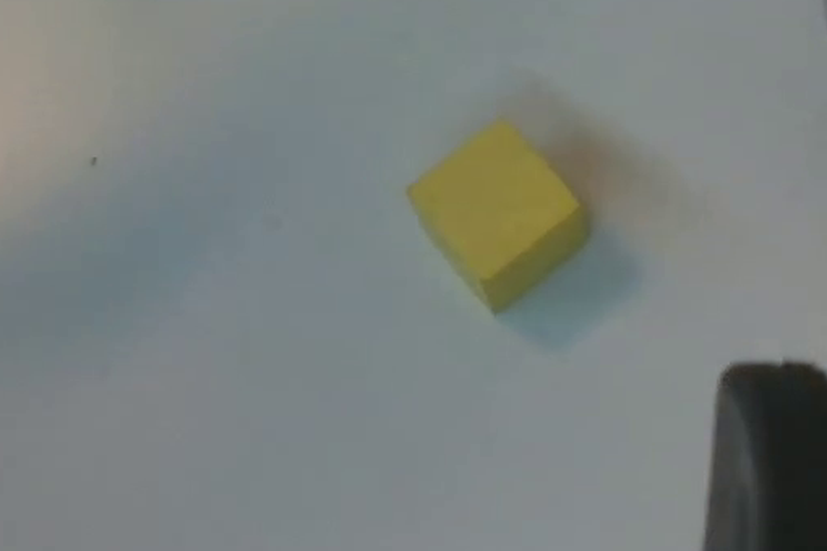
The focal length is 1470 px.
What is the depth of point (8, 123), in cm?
47.4
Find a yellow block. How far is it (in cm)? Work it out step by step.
Position in the image: (505, 219)
Edges: (451, 154), (548, 272)
Size in the image = √((548 - 451)² + (272 - 154)²) = 153 px
True size ≈ 4.3 cm
Depth = focal length × true size / size in the image = 1470 × 4.3 / 153 = 41.3 cm
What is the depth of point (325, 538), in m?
0.406
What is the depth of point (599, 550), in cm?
39.3
